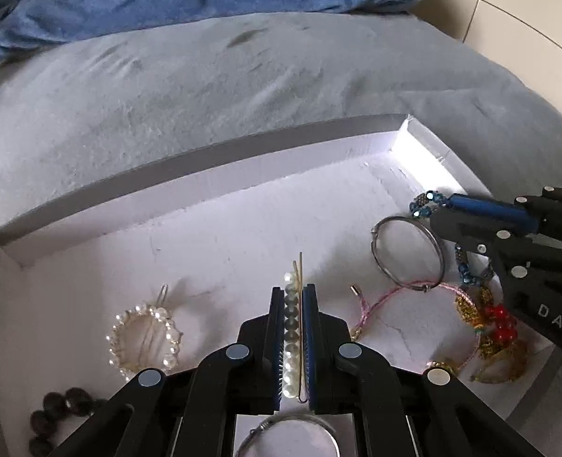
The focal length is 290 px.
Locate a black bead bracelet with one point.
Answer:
[55,416]

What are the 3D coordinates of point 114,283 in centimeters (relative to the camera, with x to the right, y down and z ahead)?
(-8.8, 2.9, 13.1)

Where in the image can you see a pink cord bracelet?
(388,302)

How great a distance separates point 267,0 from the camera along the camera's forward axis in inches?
20.84

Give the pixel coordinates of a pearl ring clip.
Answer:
(143,337)

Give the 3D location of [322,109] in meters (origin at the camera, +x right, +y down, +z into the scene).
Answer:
(0.037, -0.110, 0.245)

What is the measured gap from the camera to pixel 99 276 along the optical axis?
5.20 inches

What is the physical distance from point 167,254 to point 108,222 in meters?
0.04

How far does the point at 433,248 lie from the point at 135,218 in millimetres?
174

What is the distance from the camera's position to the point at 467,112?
28.4 cm

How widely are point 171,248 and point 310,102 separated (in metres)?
0.19

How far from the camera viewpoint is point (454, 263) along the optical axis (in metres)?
0.15

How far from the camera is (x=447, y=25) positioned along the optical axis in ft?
3.16

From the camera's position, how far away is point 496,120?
286 millimetres

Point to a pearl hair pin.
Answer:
(290, 337)

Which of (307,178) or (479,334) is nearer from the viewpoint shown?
(479,334)

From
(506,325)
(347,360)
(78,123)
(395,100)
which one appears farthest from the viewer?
(395,100)

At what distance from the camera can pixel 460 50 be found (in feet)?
1.59

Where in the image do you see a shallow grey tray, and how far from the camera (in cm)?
(211, 154), 14.5 cm

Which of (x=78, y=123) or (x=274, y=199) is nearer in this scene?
(x=274, y=199)

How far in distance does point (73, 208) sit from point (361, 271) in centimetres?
15.7

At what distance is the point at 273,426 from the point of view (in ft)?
0.33
